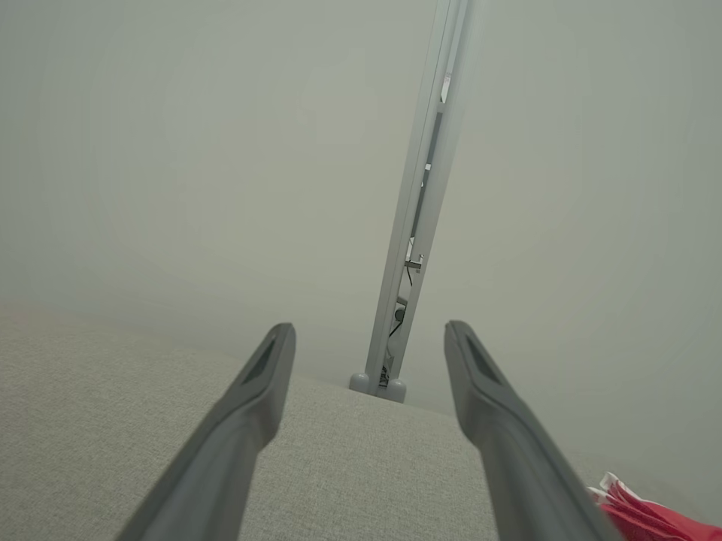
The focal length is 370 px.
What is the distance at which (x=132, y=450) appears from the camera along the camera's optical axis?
0.29 metres

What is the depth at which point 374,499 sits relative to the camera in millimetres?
277

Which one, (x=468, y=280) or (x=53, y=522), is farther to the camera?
(x=468, y=280)

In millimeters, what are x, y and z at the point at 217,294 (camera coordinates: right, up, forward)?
(-292, -49, 752)

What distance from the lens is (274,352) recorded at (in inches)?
3.75

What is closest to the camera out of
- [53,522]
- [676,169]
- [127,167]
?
[53,522]

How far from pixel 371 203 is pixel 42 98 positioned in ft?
2.25

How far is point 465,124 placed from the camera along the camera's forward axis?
2.132 ft

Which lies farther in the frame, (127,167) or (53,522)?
(127,167)

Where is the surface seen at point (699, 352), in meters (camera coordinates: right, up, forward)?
(0.588, -0.141, 0.611)

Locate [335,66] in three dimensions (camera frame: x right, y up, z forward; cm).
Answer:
(-4.4, 35.2, 66.5)

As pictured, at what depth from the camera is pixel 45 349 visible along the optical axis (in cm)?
43.6

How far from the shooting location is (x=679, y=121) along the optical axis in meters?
0.58

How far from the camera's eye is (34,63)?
2.397ft

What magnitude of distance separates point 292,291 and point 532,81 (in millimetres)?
554

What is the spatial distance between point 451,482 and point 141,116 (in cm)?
80.7

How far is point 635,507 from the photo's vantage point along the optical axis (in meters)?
0.26

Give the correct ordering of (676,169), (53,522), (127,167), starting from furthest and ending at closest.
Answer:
(127,167) > (676,169) > (53,522)

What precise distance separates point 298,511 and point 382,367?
19.19 inches

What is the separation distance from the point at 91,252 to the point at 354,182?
57.7cm

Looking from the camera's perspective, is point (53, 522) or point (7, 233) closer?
point (53, 522)

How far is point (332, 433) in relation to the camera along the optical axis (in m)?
0.35

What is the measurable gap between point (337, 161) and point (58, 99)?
0.57 metres
